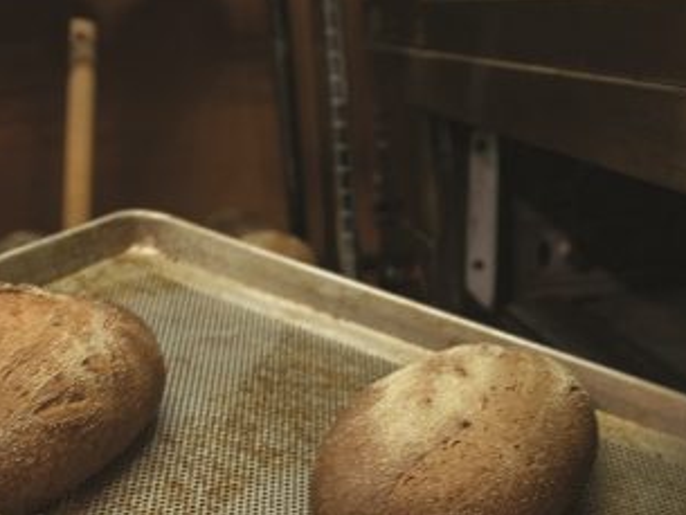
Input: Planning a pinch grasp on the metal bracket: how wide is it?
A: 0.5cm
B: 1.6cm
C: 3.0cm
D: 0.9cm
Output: C
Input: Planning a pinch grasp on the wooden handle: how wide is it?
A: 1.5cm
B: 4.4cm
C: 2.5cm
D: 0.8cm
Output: C
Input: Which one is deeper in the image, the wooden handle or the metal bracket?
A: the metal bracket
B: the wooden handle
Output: B
